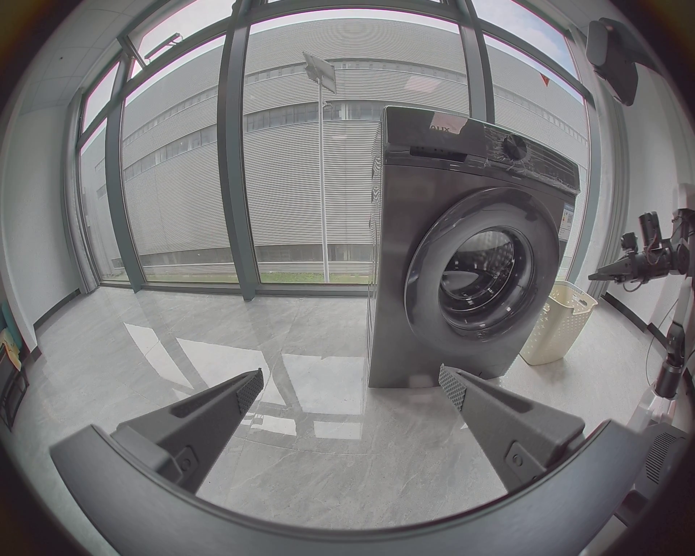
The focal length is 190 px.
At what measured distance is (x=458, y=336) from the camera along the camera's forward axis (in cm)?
50.2

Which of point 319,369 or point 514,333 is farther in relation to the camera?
point 319,369

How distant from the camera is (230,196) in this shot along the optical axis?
0.916 m

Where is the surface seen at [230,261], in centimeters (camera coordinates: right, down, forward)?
(-87.2, -11.8, 126.6)

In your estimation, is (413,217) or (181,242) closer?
(413,217)

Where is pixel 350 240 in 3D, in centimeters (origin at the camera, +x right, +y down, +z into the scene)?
(2.1, -23.4, 117.4)

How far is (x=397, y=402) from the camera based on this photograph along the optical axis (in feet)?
1.915

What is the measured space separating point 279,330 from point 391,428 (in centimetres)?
70.5

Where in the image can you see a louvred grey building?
(289, 166)

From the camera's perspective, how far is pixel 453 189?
33.2 centimetres

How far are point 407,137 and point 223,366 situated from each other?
40.21 inches

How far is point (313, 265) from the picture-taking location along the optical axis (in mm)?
1259

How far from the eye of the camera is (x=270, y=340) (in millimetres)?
874

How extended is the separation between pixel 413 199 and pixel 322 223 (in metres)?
0.850

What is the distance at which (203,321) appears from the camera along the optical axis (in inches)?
38.46

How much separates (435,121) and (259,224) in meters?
1.142

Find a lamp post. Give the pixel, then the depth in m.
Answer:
[322, 181], 1.023 m

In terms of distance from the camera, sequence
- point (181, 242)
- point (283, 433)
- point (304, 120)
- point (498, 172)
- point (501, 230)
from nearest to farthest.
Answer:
point (498, 172) → point (501, 230) → point (283, 433) → point (304, 120) → point (181, 242)

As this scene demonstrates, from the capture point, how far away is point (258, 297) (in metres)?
1.259
